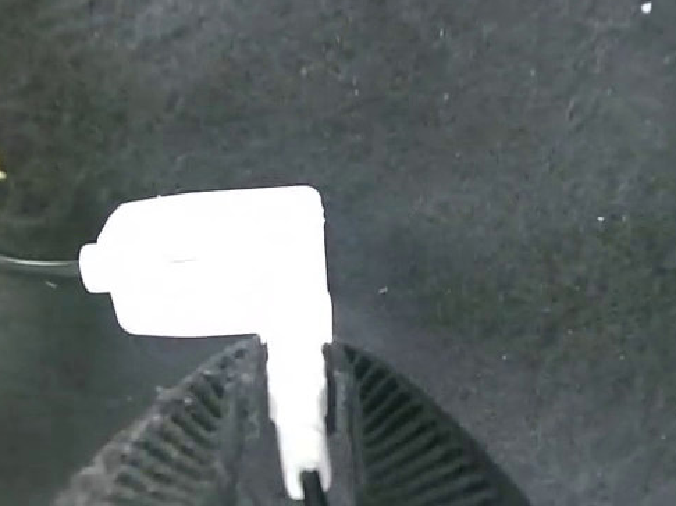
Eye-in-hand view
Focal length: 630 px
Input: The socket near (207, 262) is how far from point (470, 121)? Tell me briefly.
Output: Roughly 64 mm.
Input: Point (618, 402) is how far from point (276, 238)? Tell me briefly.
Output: Roughly 101 mm.
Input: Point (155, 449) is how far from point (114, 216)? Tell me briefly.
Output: Roughly 66 mm.
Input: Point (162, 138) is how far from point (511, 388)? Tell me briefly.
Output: Roughly 107 mm.
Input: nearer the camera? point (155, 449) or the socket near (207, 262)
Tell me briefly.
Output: Point (155, 449), by the look of it.
